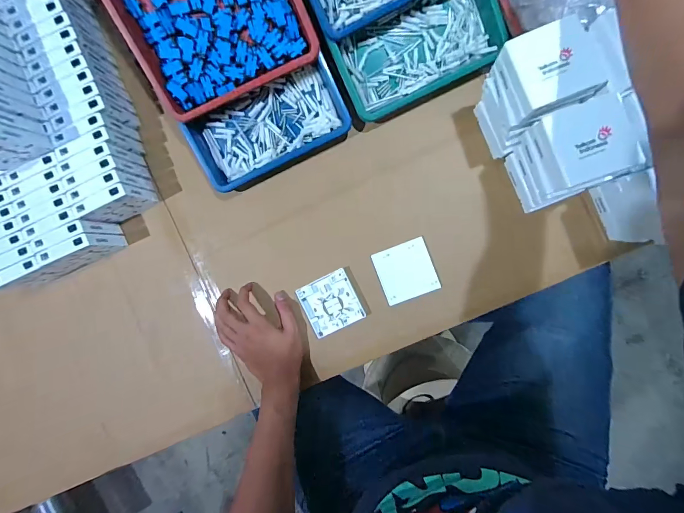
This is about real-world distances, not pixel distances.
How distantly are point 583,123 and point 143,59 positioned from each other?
0.56 meters

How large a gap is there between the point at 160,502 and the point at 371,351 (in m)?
1.45

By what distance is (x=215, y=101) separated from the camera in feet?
1.71

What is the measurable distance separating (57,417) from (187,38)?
703 mm

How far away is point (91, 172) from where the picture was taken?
1.674ft

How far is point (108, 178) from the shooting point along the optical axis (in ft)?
1.67

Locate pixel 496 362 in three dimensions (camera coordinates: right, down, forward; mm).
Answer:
(254, 175, 571)

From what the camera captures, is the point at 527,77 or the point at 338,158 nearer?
the point at 527,77

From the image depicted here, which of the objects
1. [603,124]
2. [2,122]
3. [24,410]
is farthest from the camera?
[24,410]

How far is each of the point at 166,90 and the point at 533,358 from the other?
0.68 metres

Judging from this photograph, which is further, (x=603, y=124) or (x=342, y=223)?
(x=342, y=223)

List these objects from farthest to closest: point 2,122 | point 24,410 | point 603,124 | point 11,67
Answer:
point 24,410 → point 11,67 → point 2,122 → point 603,124

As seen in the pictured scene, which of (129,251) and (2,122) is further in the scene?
(129,251)

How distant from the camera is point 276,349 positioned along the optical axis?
0.53 meters

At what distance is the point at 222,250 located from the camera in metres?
0.58

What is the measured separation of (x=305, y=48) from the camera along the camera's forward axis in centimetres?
50.3

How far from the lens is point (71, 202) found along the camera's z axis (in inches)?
20.13

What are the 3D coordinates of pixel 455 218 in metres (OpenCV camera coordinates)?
(0.188, -0.062, 0.572)

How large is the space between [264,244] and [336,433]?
0.33 metres

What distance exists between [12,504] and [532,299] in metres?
0.97

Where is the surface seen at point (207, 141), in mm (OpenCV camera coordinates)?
(-215, -183, 553)

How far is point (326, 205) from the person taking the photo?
0.62 m

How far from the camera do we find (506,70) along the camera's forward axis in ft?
1.37
